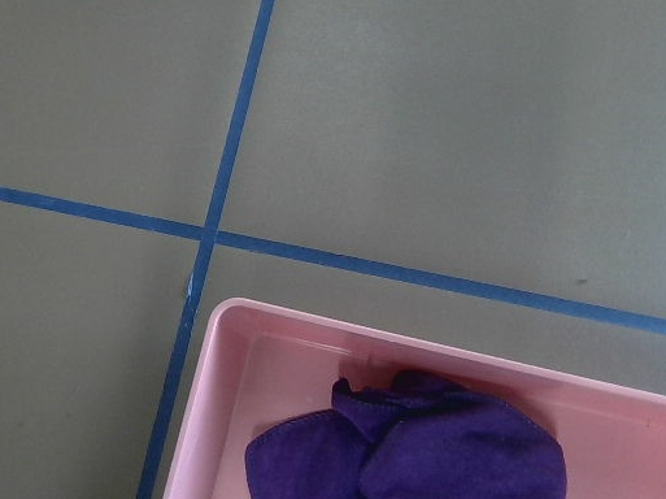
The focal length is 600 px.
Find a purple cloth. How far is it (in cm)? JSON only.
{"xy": [423, 472], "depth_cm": 36.1}
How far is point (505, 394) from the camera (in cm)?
38.4
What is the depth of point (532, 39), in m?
0.448
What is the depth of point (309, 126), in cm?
43.9
